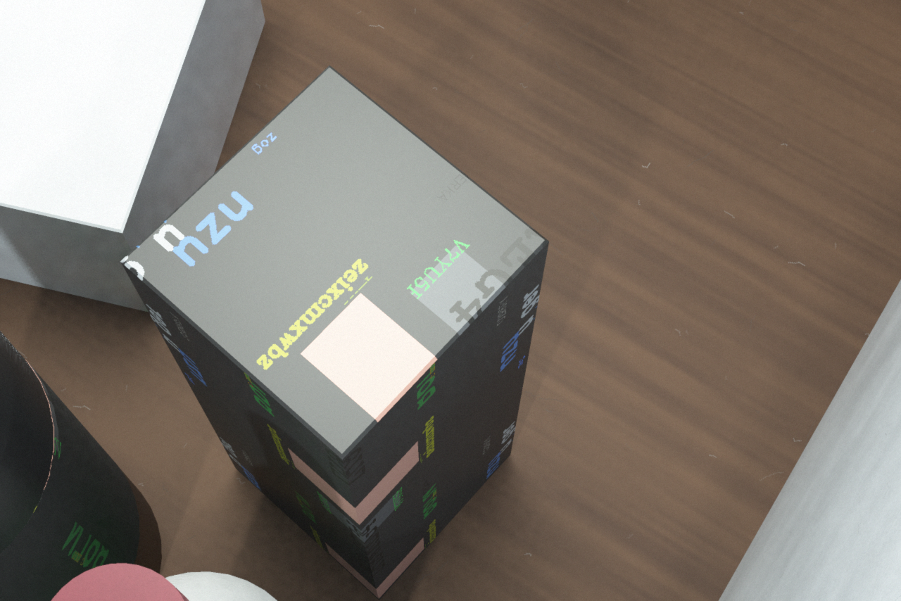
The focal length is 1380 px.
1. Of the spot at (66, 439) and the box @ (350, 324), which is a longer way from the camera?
the spot at (66, 439)
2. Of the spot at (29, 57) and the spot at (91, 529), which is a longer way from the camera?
the spot at (29, 57)
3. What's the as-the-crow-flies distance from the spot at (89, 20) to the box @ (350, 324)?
That's roughly 22.3 cm.
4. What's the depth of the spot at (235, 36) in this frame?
54.2 cm from the camera.
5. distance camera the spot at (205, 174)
It's 54.3 cm away.
